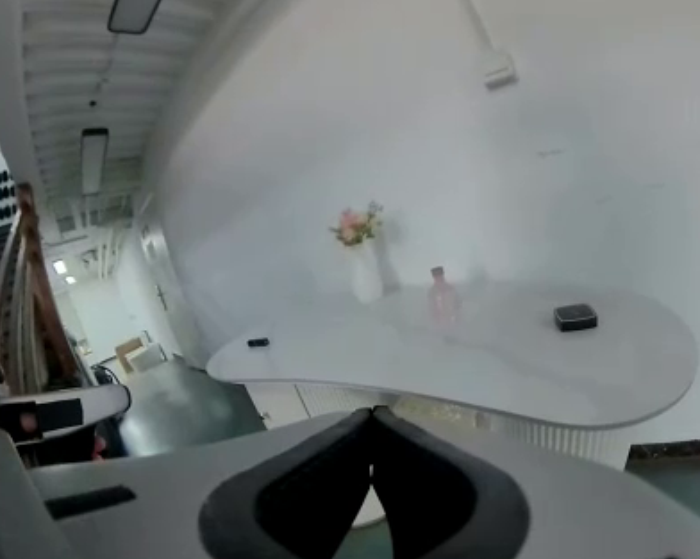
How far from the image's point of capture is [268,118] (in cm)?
111.7

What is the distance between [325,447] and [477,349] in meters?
0.403

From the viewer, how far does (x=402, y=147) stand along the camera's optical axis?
2.600ft

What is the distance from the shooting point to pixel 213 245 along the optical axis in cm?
177.7

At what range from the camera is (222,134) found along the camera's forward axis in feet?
4.512

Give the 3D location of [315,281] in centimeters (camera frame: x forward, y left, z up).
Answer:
(123.2, 16.0, -0.9)

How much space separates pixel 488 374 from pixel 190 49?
2.378 m

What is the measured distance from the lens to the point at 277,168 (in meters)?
1.168

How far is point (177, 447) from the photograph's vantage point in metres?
1.594

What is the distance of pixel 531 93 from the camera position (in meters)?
0.523

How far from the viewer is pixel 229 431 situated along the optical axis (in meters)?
1.665

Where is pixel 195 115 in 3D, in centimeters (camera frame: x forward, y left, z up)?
(152.3, 105.2, 108.3)

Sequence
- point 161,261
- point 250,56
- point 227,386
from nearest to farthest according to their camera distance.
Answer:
point 250,56, point 227,386, point 161,261

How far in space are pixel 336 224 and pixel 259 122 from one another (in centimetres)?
66.2

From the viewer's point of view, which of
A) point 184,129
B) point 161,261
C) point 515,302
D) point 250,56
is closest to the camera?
point 515,302

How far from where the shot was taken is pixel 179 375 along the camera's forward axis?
120.74 inches

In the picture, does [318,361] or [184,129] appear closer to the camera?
[318,361]

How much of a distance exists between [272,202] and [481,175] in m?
0.944

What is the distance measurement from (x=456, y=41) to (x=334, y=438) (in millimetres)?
941

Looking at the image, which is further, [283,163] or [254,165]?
[254,165]

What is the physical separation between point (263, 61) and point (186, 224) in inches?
56.04

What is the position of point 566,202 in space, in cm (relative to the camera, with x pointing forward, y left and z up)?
(55.5, -55.7, 20.0)

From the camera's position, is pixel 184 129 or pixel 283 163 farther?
pixel 184 129
